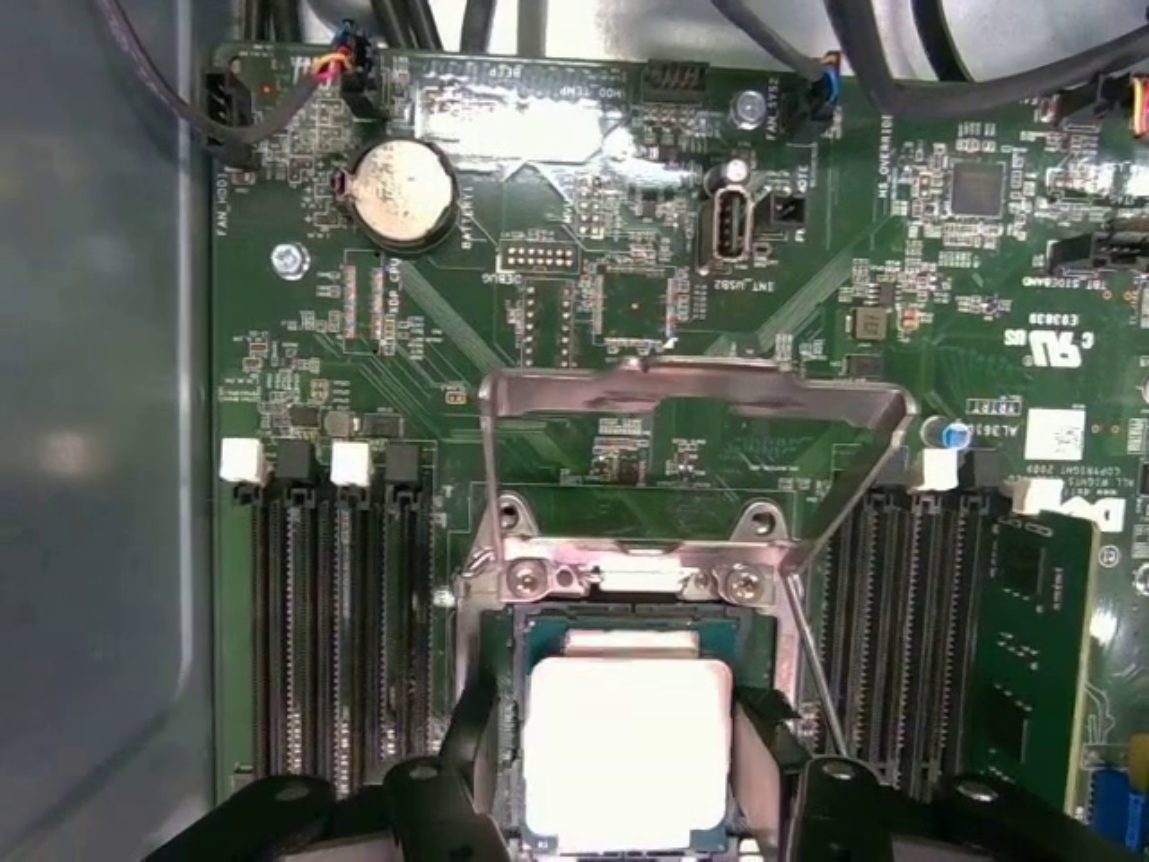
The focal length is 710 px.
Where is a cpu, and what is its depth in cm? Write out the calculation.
Position in the image: (627, 744)
Edge pixels: (523, 755), (729, 755)
Size in pixels = 729 - 523 = 206 px
Actual size ≈ 4.3 cm
Distance = focal length · actual size / size in pixels = 710 · 4.3 / 206 = 14.8 cm
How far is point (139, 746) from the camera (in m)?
0.132
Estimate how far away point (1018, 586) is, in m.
0.146
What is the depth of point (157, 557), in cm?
13.7
